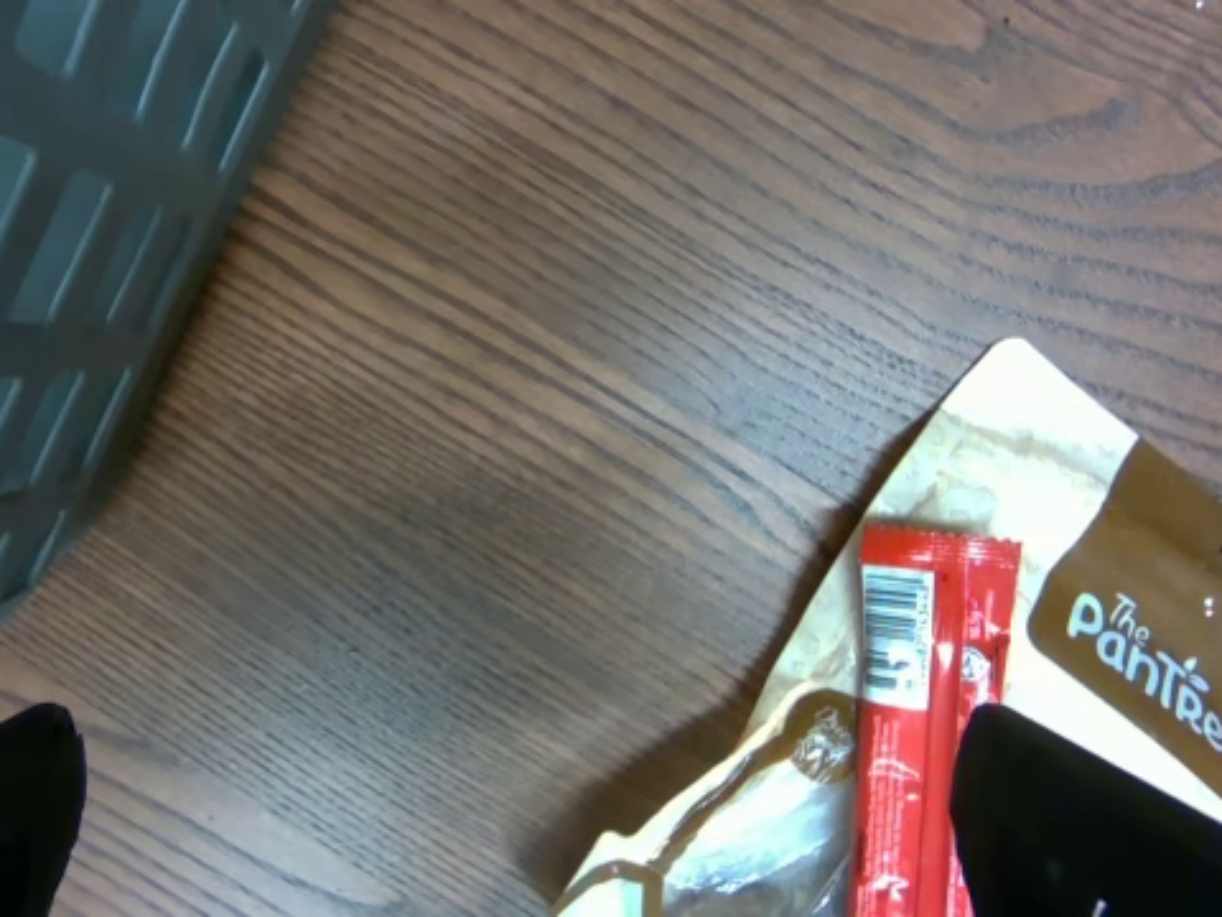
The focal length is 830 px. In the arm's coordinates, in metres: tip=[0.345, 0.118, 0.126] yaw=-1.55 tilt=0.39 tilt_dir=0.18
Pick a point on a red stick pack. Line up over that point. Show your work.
Red stick pack: pixel (940, 576)
Where the gripper would land: (535, 551)
Offset right in the image ~ 0.096 m
Offset up in the image ~ 0.001 m
Image right, in the arm's axes = (cos(yaw), sin(yaw)) = (cos(-1.55), sin(-1.55)) = (0.021, -1.000)
Image up, in the arm's axes = (-sin(yaw), cos(yaw)) = (1.000, 0.021)
Move = offset right * image right + offset up * image up = 0.096 * (0.021, -1.000) + 0.001 * (1.000, 0.021) = (0.003, -0.096) m
Goal = tip + move = (0.345, 0.118) + (0.003, -0.096) = (0.348, 0.022) m
Length of the move = sqrt(0.003**2 + (-0.096)**2) = 0.096 m
Lined up before the move (within 0.02 m)? 0.096 >= 0.02, so no
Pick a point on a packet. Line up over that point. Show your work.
Packet: pixel (1159, 658)
Where the gripper would land: (535, 551)
Offset right in the image ~ 0.151 m
Offset up in the image ~ -0.019 m
Image right, in the arm's axes = (cos(yaw), sin(yaw)) = (cos(-1.55), sin(-1.55)) = (0.021, -1.000)
Image up, in the arm's axes = (-sin(yaw), cos(yaw)) = (1.000, 0.021)
Move = offset right * image right + offset up * image up = 0.151 * (0.021, -1.000) + (-0.019) * (1.000, 0.021) = (-0.016, -0.151) m
Goal = tip + move = (0.345, 0.118) + (-0.016, -0.151) = (0.329, -0.033) m
Length of the move = sqrt((-0.016)**2 + (-0.151)**2) = 0.152 m
Lined up before the move (within 0.02 m)? 0.152 >= 0.02, so no
